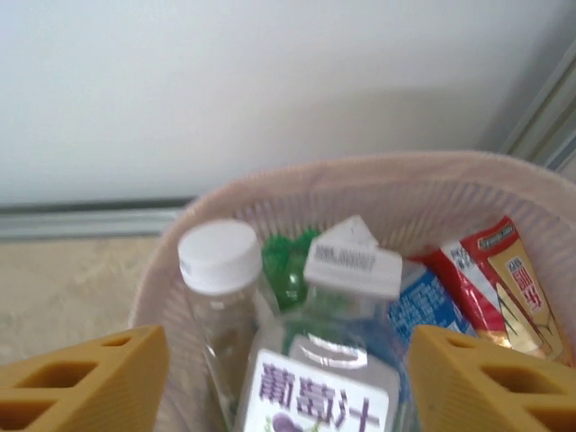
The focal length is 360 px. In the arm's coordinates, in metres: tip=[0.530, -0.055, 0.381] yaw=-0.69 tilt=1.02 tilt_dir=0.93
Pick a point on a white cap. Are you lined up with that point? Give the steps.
White cap: pixel (219, 251)
Spot straight below the gripper: (313, 408)
Gap right in the image ≈ -0.038 m
Gap up in the image ≈ 0.053 m
Image right, in the arm's axes = (cos(yaw), sin(yaw)) = (cos(-0.69), sin(-0.69)) = (0.771, -0.637)
Image up, in the arm's axes = (-sin(yaw), cos(yaw)) = (0.637, 0.771)
Move = gap right × image right + gap up × image up = -0.038 × (0.771, -0.637) + 0.053 × (0.637, 0.771) = (0.004, 0.065) m
Target = tip + move = (0.530, -0.055) + (0.004, 0.065) = (0.534, 0.010) m
Length of the move = √(0.004² + 0.065²) = 0.065 m
Lined up (within 0.02 m)? 0.065 ≥ 0.02, so no
